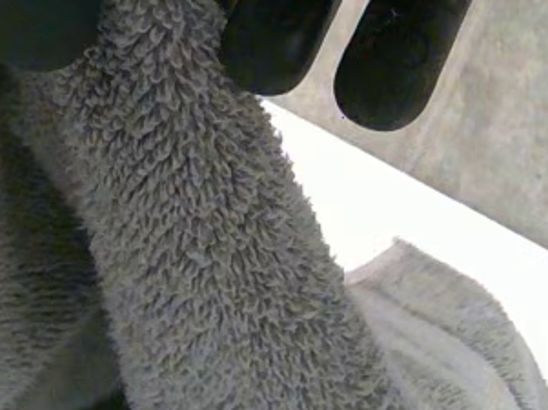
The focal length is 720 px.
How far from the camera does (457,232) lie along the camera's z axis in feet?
2.176

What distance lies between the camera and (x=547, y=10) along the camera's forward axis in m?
0.647

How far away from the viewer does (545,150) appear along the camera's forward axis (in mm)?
675

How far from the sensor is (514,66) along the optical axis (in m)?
0.671

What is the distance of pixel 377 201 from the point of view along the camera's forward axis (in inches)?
26.37

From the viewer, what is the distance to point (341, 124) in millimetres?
765

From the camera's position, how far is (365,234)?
607 mm

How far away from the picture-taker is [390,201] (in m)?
0.678
